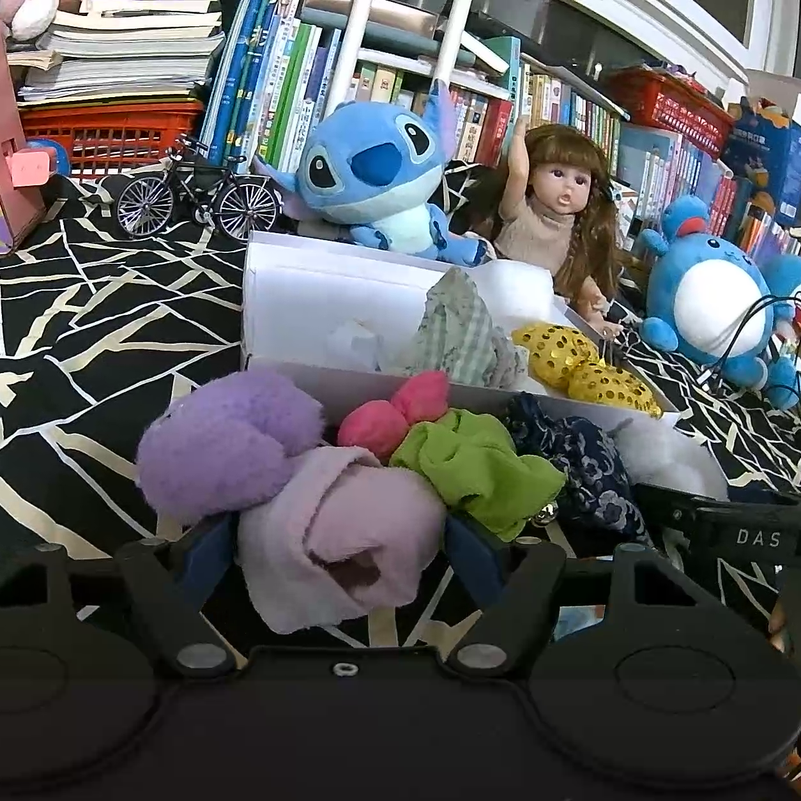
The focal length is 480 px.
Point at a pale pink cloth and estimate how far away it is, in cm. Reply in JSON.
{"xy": [345, 543], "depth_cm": 12.8}
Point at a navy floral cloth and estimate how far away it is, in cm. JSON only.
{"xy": [594, 497], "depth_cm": 19.3}
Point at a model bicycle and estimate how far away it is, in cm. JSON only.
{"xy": [232, 203], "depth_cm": 45.6}
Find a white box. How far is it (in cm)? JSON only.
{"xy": [303, 287], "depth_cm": 37.3}
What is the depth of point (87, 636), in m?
0.06
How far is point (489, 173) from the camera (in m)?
0.50
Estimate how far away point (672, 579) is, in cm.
7.1
